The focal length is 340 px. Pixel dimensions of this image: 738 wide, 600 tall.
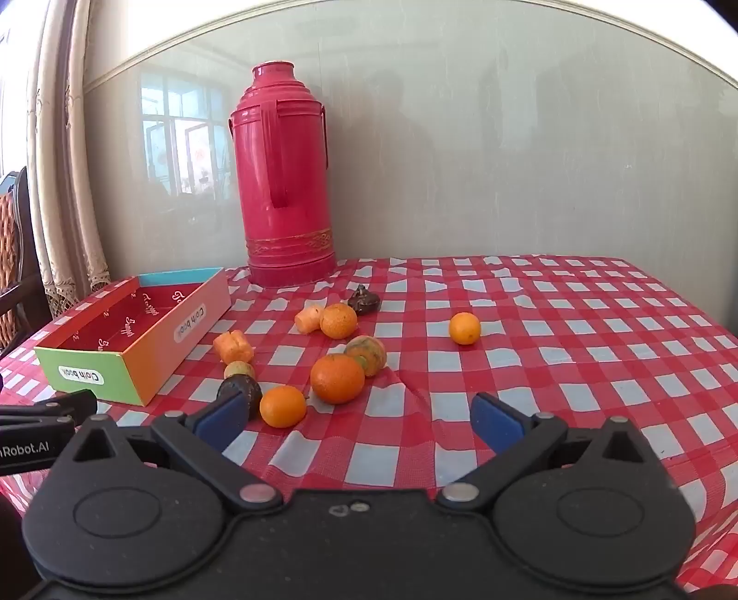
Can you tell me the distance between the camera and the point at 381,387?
27.4cm

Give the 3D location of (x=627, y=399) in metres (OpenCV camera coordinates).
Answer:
(0.220, 0.070, 0.214)

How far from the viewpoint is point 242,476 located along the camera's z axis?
6.2cm

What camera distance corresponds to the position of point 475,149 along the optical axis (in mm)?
539

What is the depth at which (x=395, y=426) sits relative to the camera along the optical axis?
0.764 feet

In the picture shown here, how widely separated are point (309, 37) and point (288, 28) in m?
0.050

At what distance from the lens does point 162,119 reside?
56.3cm

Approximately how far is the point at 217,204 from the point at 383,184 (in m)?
0.335

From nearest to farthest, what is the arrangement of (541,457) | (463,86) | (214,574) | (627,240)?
1. (214,574)
2. (541,457)
3. (463,86)
4. (627,240)

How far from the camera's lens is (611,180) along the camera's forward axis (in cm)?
51.1

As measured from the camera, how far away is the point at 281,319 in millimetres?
415

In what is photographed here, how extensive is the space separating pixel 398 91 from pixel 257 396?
1.787ft

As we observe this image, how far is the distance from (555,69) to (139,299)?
0.834m

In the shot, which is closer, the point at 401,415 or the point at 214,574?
the point at 214,574

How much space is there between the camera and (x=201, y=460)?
6.5 centimetres

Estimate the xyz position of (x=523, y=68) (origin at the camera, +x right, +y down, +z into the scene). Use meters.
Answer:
(0.297, -0.450, 0.457)

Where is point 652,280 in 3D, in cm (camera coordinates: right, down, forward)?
(50.7, -5.9, 43.6)

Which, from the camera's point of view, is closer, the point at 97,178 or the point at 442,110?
the point at 442,110

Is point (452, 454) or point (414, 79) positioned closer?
point (452, 454)

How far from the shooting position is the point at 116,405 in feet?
0.843

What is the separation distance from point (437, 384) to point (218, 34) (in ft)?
2.452

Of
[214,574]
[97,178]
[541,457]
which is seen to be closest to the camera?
[214,574]

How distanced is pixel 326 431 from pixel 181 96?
2.337 feet
